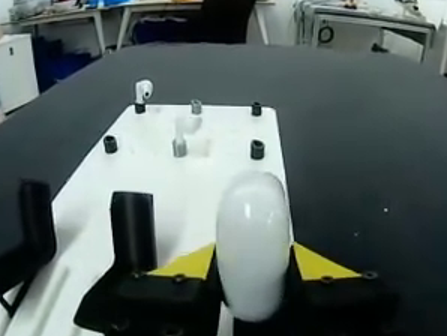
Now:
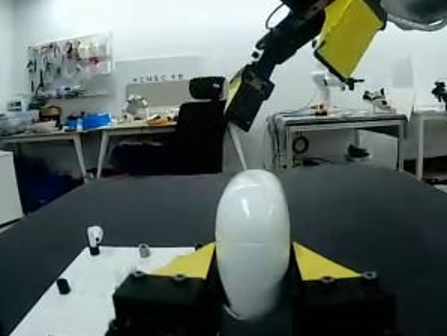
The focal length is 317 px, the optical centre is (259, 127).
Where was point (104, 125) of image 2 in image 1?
[126, 1]
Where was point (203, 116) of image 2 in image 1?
out of view
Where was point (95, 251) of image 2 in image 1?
[141, 108]
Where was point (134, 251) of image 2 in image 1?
[185, 108]
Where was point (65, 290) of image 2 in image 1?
[112, 149]
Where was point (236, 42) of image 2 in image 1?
out of view
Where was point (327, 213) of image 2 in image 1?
[374, 93]
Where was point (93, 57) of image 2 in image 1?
out of view
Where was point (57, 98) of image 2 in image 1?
out of view
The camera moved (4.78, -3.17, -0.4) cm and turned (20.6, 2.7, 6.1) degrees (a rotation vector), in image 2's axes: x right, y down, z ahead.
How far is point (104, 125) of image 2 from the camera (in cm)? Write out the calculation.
In image 1: (126, 1)
Lens distortion: too large to triangulate
Depth by eye ≈ 264.0 cm
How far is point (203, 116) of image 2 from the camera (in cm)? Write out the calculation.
In image 1: out of view, so can't triangulate
Depth by eye ≈ 203.9 cm
